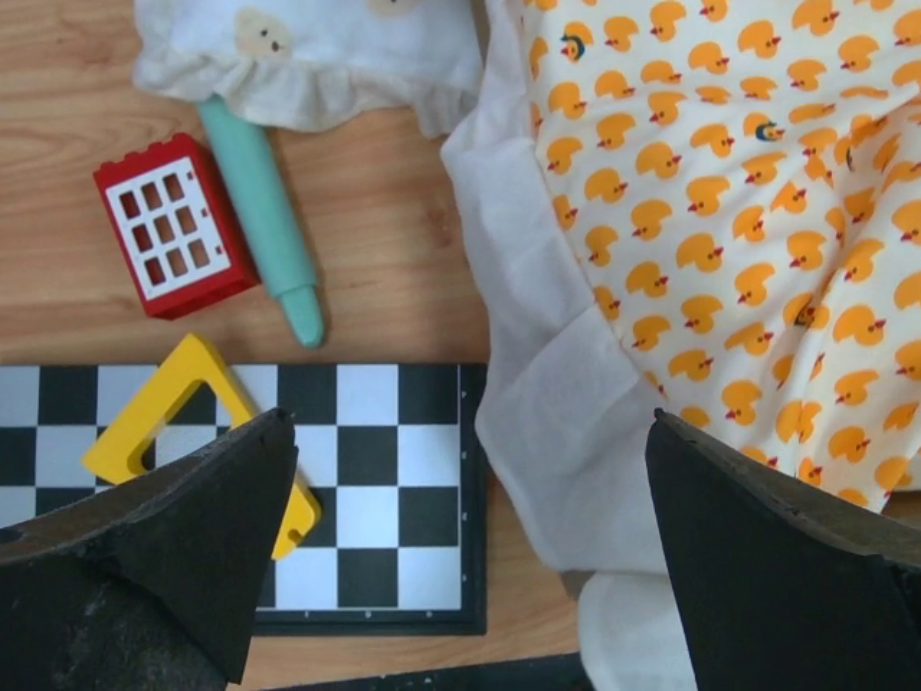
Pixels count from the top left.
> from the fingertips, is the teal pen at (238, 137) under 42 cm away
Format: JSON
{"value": true}
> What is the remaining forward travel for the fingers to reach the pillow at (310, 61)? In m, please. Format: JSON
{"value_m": 0.280}
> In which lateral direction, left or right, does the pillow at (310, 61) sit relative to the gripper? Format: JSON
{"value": "left"}
